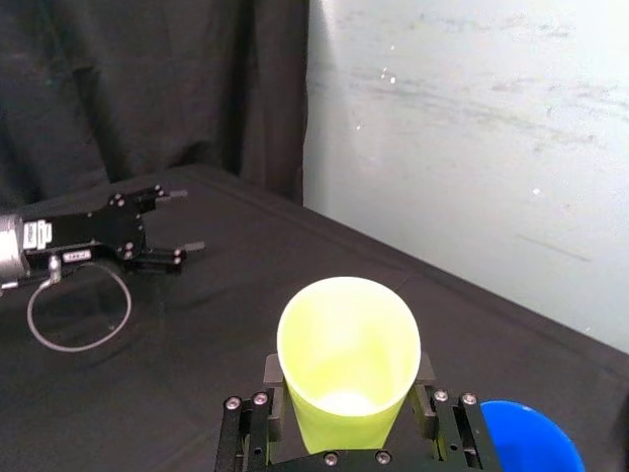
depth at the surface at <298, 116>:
86 centimetres
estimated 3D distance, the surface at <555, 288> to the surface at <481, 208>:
19 centimetres
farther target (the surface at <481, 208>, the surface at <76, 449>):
the surface at <481, 208>
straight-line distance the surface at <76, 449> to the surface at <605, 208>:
72 centimetres
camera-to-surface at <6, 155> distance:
69 centimetres
